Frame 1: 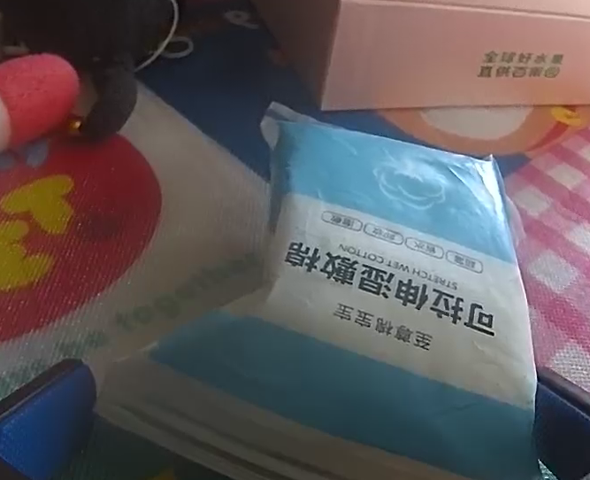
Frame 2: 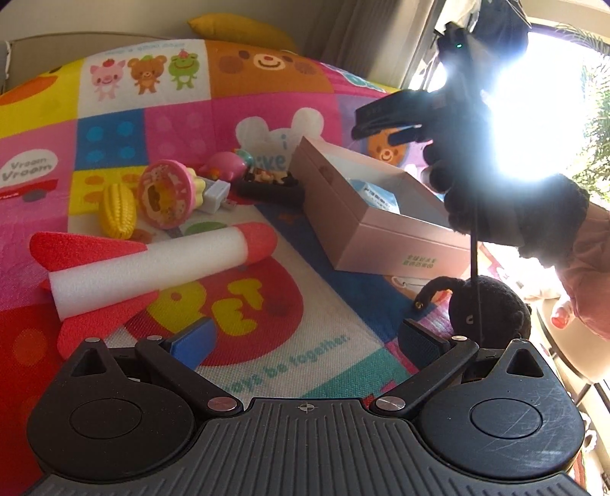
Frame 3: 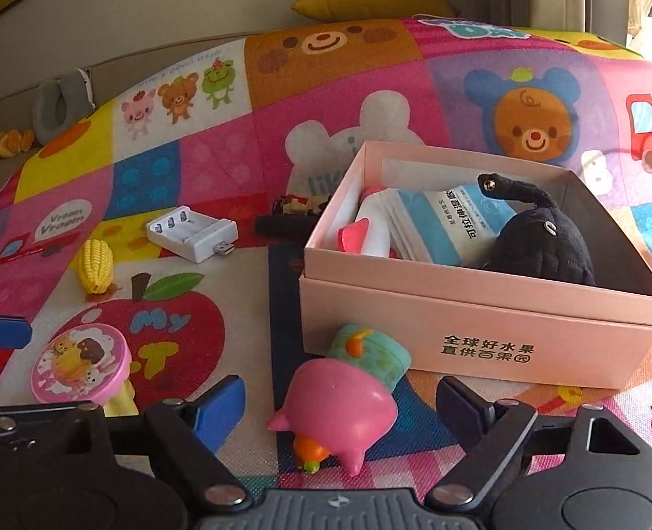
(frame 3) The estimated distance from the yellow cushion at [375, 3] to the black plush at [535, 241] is 87.4 centimeters.
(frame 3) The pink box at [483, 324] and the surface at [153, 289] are 22.7 centimeters apart.
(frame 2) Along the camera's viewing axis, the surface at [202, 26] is 67.0 centimeters out.
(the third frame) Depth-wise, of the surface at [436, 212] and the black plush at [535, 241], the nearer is the black plush at [535, 241].
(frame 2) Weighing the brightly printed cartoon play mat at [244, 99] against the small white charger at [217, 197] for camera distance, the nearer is the small white charger.
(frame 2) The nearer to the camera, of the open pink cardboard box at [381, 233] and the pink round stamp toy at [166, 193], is the pink round stamp toy.
